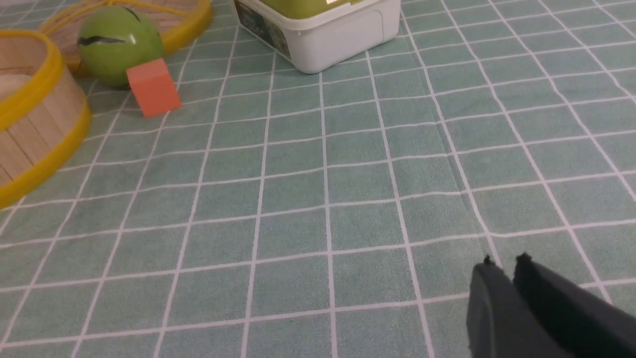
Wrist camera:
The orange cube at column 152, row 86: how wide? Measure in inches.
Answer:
1.4 inches
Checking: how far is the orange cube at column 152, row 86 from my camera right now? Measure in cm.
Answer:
40.9 centimetres
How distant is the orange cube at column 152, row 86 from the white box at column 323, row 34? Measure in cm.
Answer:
16.2 centimetres
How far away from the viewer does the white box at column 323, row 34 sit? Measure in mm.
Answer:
416 millimetres
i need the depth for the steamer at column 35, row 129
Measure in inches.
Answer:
14.3 inches
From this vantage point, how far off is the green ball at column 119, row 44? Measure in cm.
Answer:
42.6 centimetres
